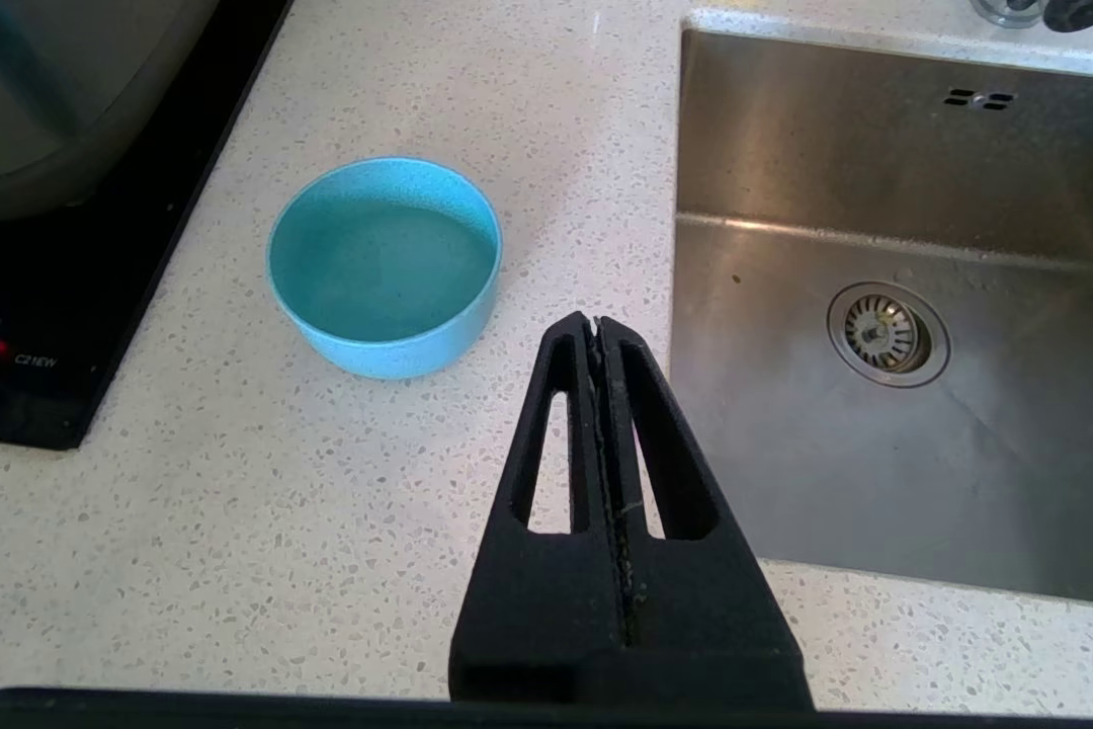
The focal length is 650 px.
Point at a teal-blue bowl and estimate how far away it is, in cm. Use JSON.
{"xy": [383, 263], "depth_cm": 37.8}
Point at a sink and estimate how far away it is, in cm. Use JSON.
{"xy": [893, 323], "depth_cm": 50.7}
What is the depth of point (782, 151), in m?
0.48
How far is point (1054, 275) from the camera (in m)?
0.53
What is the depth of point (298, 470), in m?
0.34
